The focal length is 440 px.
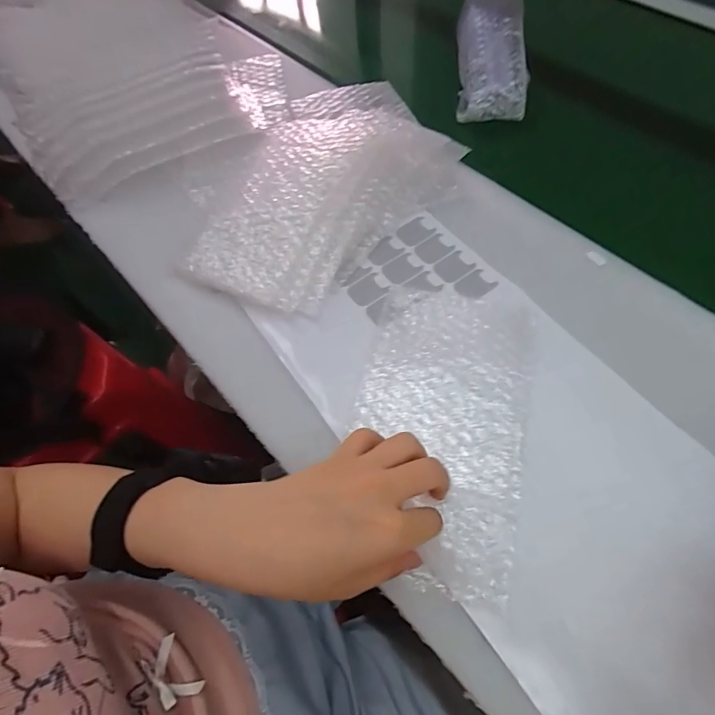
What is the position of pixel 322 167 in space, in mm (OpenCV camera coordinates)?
(-31, -169, 388)

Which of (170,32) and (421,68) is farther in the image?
(421,68)

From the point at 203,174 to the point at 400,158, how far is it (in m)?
0.194

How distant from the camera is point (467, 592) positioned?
26.2 centimetres

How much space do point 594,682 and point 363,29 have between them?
1.131 meters

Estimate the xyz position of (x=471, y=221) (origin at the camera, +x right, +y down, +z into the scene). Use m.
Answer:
(0.107, -0.127, 0.409)

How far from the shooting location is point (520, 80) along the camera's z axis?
0.453m

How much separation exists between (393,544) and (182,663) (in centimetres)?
19.8

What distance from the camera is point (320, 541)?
206mm

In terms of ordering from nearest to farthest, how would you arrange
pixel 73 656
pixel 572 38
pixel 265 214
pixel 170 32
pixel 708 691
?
pixel 73 656
pixel 708 691
pixel 265 214
pixel 170 32
pixel 572 38

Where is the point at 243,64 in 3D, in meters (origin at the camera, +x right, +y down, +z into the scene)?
(-0.140, -0.361, 0.540)

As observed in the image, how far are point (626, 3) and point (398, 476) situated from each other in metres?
0.789

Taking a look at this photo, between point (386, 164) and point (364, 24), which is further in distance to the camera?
point (364, 24)

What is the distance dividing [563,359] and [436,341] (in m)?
0.092

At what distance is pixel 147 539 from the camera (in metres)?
0.232

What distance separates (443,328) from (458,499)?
12.8 cm

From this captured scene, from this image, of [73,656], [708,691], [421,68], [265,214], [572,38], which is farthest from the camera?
[421,68]

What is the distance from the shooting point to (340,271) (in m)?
0.375

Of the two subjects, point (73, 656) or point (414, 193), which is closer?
point (73, 656)

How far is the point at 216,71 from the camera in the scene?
44.1 cm

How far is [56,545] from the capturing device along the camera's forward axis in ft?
0.881

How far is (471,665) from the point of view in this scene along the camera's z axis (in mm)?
254

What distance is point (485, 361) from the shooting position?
12.81 inches
